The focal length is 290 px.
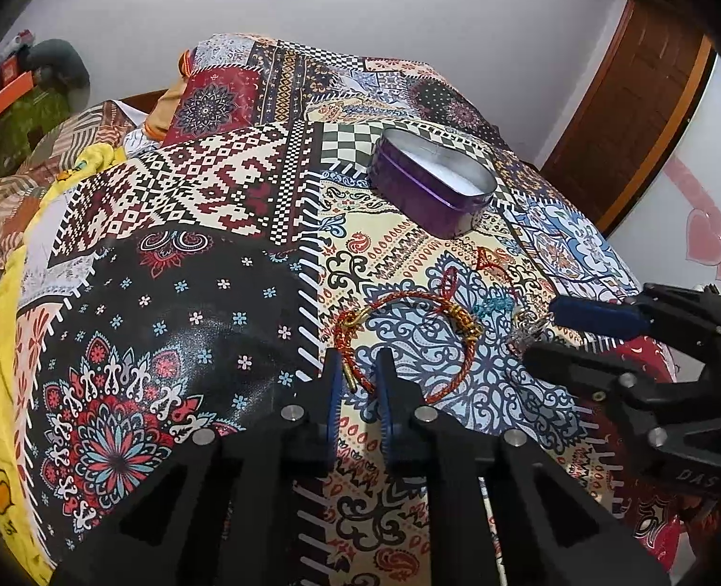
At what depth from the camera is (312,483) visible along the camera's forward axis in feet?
0.29

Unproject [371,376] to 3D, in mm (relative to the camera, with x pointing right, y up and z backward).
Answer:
(5, -36, -123)

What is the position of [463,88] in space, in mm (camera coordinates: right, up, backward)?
(589, 1154, -1269)

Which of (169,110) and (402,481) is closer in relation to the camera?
(402,481)

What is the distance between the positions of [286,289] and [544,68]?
6.777 ft

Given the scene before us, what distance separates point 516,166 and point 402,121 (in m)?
0.19

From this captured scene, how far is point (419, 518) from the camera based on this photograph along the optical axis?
0.08 m

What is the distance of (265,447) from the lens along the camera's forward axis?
0.210 feet

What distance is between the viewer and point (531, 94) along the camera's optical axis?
4.250 feet

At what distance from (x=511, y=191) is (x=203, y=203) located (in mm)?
297

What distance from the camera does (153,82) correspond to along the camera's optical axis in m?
0.82

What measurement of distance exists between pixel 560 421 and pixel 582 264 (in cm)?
18.7

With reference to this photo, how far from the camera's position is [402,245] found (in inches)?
6.64

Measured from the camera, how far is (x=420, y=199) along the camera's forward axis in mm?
174

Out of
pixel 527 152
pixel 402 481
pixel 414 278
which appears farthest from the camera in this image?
pixel 527 152

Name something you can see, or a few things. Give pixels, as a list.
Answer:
- braided red bracelet (407,349)

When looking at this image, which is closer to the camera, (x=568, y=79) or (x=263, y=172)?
(x=263, y=172)

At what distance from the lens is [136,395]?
0.265 ft
